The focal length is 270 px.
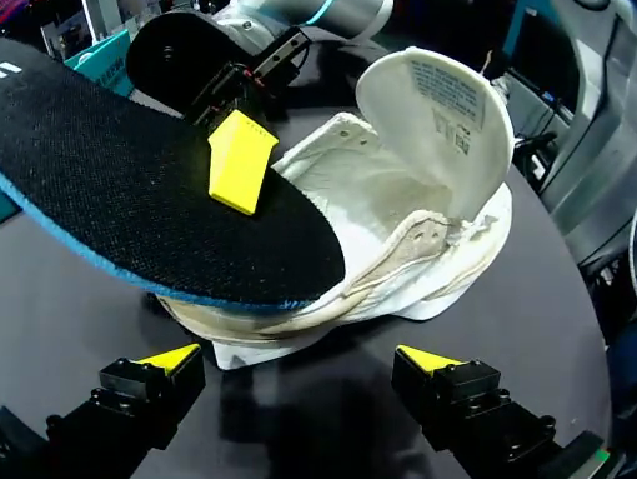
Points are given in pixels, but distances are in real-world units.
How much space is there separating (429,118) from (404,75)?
0.96 inches

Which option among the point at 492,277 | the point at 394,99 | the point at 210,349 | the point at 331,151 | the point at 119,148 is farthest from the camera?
the point at 492,277

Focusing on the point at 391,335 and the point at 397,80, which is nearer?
the point at 397,80

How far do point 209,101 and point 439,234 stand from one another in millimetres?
152

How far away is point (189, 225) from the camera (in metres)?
0.07

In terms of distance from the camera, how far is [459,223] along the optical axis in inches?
4.74

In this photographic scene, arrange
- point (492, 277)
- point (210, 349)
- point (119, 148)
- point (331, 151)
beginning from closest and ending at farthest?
point (119, 148)
point (331, 151)
point (210, 349)
point (492, 277)

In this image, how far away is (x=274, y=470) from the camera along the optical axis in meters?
0.12

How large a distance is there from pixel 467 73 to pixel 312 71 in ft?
1.40

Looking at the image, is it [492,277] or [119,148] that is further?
[492,277]

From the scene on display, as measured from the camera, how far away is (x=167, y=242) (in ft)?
0.21

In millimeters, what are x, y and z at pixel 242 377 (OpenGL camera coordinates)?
(-52, -93, -158)

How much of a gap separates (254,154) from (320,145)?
47 mm

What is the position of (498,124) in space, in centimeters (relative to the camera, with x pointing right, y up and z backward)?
(6.3, 4.1, -7.0)

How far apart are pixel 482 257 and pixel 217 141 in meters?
0.18

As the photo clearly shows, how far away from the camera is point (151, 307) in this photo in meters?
0.18

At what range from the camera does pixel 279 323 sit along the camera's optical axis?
107 mm

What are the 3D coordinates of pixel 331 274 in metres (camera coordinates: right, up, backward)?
(0.006, -0.017, -0.125)

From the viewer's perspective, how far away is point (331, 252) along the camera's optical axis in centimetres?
13.6

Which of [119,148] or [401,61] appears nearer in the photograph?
[119,148]

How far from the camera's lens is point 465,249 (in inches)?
6.20

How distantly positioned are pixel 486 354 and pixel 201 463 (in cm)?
23.5

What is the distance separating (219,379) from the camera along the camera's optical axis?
156 mm
